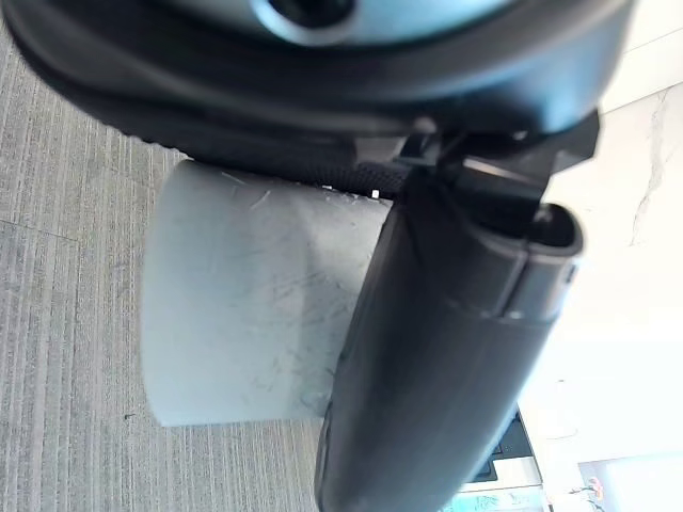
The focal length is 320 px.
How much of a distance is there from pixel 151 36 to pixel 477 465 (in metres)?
0.09

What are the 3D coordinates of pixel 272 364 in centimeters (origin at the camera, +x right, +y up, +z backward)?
(-2.1, -2.4, -7.9)

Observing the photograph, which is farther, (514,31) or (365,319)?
(365,319)

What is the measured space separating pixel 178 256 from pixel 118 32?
0.05m

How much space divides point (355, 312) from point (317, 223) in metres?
0.03

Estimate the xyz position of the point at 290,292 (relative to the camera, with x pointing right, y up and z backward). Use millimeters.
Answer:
(-16, -6, -79)

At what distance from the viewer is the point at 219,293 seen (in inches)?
3.08

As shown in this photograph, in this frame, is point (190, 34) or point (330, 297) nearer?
point (190, 34)

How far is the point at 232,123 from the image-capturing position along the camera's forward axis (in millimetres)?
50

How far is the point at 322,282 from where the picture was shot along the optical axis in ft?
0.26

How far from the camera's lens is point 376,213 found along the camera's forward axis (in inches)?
3.44

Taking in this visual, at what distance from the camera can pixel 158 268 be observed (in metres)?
0.08

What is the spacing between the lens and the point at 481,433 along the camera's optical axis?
62 millimetres

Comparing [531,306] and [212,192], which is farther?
[212,192]

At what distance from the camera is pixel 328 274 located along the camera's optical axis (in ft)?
0.26

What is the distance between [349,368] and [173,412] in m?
0.05

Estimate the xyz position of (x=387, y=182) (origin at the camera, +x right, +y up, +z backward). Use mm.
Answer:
(7, 19, -72)

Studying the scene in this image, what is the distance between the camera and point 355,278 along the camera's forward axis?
0.08 metres

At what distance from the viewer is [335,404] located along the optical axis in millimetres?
75

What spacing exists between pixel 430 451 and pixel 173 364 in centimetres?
6.3
